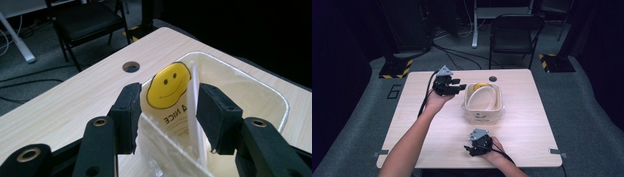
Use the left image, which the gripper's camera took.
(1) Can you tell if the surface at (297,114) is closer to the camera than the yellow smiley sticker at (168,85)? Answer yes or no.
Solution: no
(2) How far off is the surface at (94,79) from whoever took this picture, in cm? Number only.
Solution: 42.2
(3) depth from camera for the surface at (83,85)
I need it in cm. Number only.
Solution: 40.8
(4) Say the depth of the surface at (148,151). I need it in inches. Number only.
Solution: 8.8
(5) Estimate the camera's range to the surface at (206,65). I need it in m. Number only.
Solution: 0.273
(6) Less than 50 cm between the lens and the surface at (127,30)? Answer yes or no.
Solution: no
